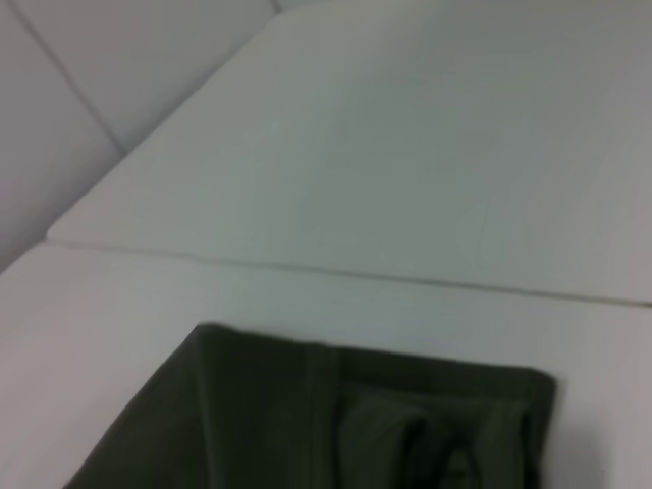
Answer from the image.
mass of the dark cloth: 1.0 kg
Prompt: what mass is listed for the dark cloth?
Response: The dark cloth's mass is listed as 1.0 kg.

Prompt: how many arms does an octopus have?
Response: An octopus has eight arms.

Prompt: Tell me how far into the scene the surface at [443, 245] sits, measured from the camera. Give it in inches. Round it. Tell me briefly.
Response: Approximately 18 inches.

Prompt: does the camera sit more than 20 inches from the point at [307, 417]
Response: no

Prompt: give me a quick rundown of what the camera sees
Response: A dark piece of fabric lies at the bottom of the view on a plain pale surface. A thin seam line runs across the surface, and there are light panels at the upper left. The image is dim and a bit blurry.

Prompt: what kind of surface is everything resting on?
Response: It's a smooth, pale, whitish surface with a thin seam across it.

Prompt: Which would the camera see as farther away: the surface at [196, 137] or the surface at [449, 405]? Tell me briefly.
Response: Farther: the surface at [196, 137]

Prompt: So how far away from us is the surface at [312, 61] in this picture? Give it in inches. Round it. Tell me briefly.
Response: The camera is 34 inches from the surface at [312, 61].

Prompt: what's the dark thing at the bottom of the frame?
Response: It looks like a piece of dark cloth, possibly a garment.

